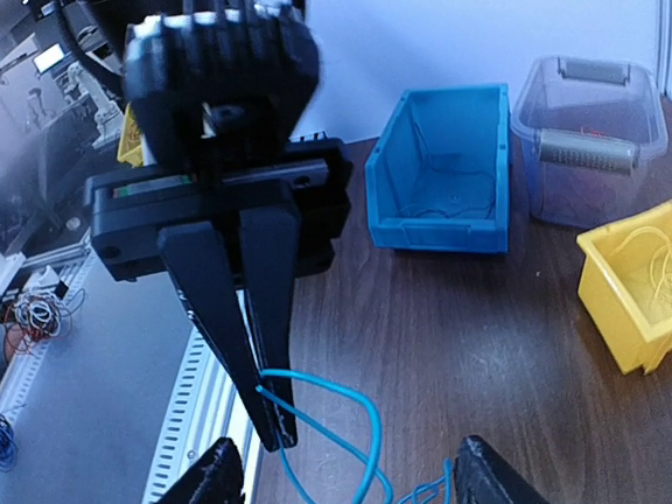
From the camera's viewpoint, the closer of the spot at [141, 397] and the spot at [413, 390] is the spot at [413, 390].
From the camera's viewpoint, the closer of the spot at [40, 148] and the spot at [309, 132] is the spot at [309, 132].
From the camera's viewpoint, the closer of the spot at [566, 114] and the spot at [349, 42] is the spot at [566, 114].
